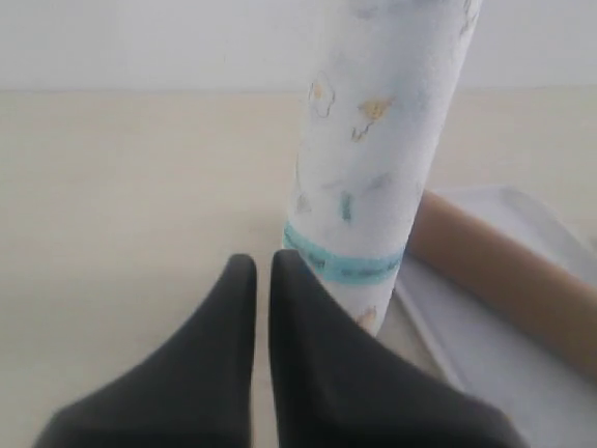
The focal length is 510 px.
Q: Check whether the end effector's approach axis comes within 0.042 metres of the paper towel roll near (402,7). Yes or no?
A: No
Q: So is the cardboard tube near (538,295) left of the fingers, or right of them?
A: Hmm, right.
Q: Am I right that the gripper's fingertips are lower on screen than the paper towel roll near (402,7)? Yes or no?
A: Yes.
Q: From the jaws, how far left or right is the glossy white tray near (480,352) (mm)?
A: 148 millimetres to the right.
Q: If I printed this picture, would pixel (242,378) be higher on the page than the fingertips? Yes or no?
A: No.
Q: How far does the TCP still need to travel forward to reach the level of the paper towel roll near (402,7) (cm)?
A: Something like 14.5 centimetres.
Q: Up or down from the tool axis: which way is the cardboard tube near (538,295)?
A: The gripper should go down.
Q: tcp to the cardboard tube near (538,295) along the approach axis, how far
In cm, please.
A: 20.0 centimetres or so.
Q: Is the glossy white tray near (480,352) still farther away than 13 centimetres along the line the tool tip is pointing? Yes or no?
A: Yes
